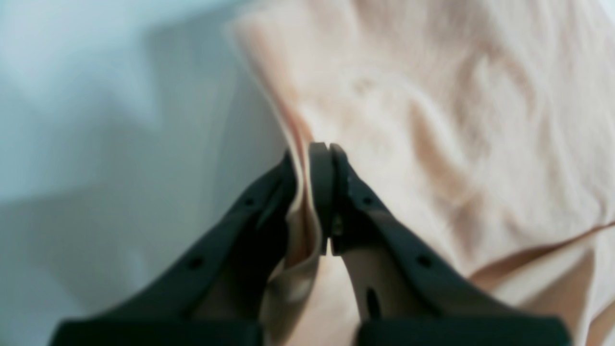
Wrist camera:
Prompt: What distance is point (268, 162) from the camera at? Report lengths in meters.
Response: About 0.137 m.

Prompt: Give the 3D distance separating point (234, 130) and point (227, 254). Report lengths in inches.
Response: My estimate is 3.3 in.

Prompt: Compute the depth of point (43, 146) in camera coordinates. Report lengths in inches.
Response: 4.6 in, roughly.

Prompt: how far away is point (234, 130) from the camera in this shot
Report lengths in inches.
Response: 5.3 in.

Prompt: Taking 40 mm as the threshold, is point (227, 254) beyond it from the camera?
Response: Yes.

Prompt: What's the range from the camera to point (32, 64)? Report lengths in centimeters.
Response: I'd say 11.5 cm.

